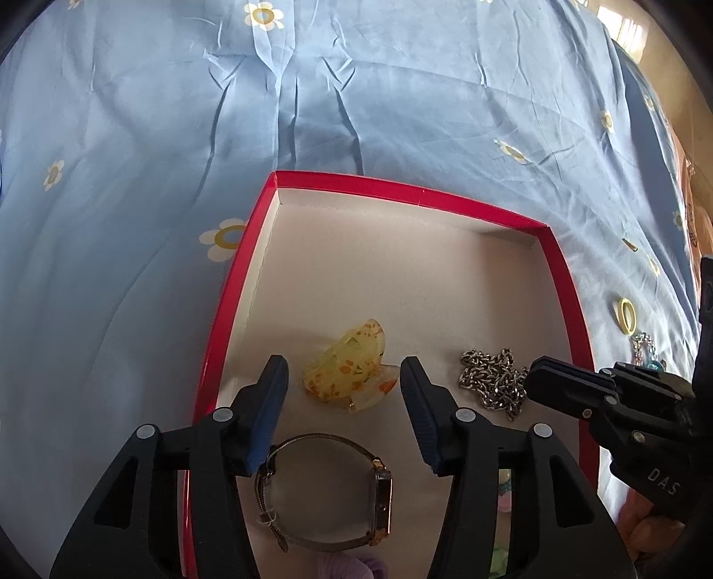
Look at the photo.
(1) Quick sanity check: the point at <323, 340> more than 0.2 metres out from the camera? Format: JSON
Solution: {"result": false}
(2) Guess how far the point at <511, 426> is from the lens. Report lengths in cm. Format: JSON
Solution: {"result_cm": 12.2}
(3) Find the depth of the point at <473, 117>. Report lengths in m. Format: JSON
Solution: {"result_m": 0.258}
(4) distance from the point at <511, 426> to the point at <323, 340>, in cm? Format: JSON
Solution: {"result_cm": 11.9}
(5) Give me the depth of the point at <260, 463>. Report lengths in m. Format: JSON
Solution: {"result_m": 0.069}
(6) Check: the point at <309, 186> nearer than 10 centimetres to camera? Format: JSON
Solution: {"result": false}
